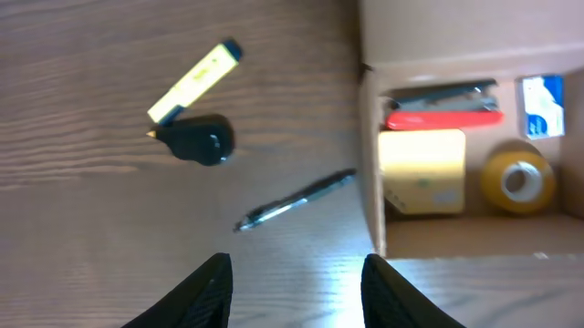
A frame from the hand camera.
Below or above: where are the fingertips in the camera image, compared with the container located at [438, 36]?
Below
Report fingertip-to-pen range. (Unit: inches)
8.6
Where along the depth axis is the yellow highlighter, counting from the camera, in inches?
12.0
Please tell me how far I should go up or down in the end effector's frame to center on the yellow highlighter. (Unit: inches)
up: 0.6
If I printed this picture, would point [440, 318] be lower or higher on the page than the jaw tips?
Lower
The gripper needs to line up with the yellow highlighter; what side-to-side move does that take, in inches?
left: 4.0
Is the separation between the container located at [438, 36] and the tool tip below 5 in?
No
